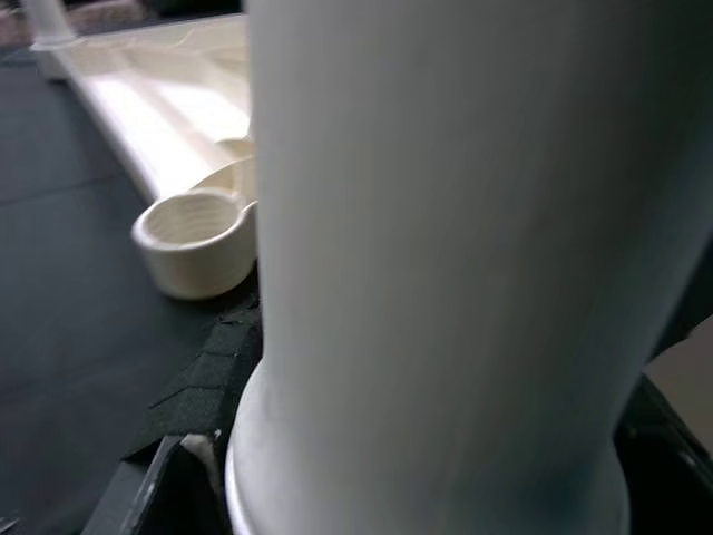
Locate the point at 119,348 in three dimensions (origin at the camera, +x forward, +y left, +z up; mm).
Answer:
(227, 121, -39)

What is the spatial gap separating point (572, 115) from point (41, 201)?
15.78 inches

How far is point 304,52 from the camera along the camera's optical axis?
0.046 meters

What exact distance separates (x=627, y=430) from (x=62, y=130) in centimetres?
52.1

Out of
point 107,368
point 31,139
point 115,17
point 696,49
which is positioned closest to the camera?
point 696,49

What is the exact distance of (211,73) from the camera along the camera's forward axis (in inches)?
18.77

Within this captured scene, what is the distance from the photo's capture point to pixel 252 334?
0.080 m

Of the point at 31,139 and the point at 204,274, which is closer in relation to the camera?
the point at 204,274

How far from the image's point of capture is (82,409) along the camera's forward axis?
0.657 feet

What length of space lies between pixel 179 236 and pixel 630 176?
10.05 inches

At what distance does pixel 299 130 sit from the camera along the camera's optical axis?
0.160ft

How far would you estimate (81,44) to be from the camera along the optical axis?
0.551 meters

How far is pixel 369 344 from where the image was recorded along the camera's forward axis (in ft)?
0.173

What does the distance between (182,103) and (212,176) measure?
0.684 ft

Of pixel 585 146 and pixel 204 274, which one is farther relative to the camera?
pixel 204 274

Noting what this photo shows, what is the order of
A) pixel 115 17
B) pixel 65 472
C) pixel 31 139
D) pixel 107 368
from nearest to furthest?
pixel 65 472, pixel 107 368, pixel 31 139, pixel 115 17

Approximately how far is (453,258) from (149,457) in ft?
0.159

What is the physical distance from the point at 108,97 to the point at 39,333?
316mm

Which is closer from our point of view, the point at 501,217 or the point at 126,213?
the point at 501,217

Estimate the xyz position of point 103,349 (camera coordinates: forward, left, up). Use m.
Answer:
(0.227, 0.129, -0.040)

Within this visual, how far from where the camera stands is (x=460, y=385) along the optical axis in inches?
2.07

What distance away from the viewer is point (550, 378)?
5.4cm

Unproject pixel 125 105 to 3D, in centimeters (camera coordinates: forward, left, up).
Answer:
(44.0, 23.0, 16.2)
